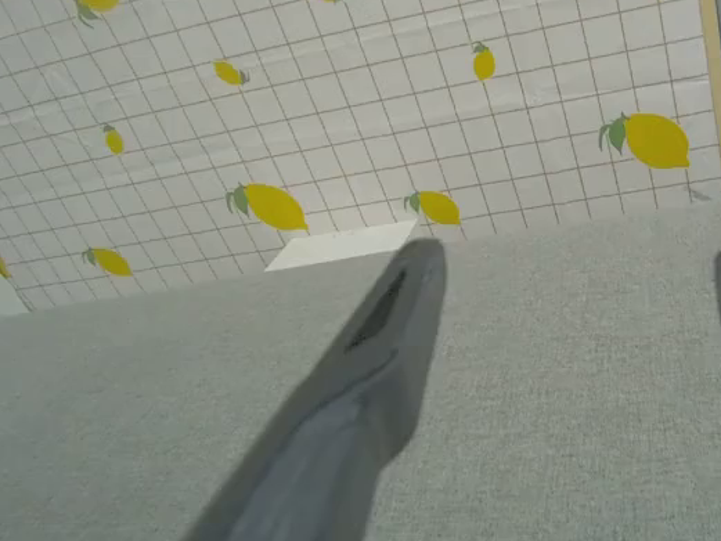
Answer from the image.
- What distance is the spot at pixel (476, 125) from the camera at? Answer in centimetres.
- It's roughly 94.6 cm from the lens.
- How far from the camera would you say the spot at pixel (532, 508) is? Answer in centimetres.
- Roughly 24.4 cm from the viewpoint.
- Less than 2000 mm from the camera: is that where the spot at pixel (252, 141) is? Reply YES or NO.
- YES
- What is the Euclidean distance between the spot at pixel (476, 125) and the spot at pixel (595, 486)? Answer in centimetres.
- 76.5 cm or so.
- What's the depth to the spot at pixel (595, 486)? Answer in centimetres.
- Roughly 23.8 cm.
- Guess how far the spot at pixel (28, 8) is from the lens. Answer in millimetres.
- 1098 mm, roughly.
